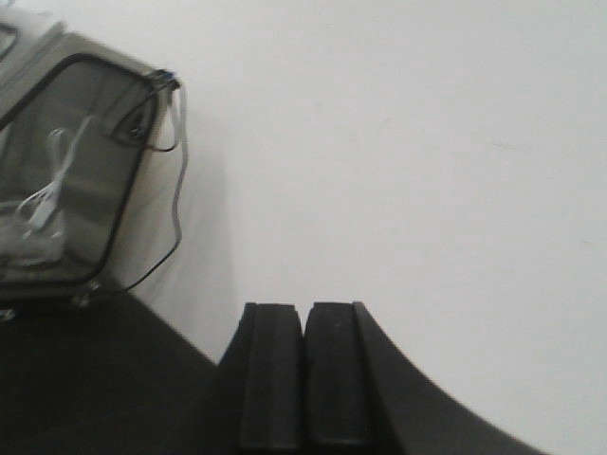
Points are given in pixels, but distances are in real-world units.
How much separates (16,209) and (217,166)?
1.459ft

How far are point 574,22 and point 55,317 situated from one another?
44.87 inches

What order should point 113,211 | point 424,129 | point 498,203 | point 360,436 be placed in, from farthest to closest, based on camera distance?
point 113,211, point 424,129, point 498,203, point 360,436

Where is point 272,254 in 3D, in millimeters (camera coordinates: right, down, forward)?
(-69, 93, 1039)

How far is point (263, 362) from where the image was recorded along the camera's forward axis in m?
0.089

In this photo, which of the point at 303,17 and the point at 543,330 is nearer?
the point at 543,330

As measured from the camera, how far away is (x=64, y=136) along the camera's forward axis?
1.003 metres

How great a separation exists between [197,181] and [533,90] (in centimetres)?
79.8

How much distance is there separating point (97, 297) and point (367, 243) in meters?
0.728

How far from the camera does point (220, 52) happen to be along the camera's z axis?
47.63 inches

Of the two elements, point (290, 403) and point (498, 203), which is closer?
point (290, 403)

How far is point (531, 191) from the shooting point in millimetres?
733

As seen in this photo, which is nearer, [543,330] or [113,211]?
[543,330]

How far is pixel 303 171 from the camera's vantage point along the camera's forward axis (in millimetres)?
1012

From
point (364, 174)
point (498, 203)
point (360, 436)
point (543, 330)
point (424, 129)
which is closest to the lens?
point (360, 436)

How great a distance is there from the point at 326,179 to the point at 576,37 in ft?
1.601

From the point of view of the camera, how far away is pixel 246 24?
45.86 inches

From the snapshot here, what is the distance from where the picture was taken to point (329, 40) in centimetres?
100.5

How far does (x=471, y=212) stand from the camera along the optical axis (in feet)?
2.577

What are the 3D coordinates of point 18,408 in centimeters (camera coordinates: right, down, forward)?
(-44.1, 30.3, 73.0)

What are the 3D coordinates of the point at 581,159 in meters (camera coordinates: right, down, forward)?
(0.409, -0.078, 0.698)

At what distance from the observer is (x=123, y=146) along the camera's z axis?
1.083m

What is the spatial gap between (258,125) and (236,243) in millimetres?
282
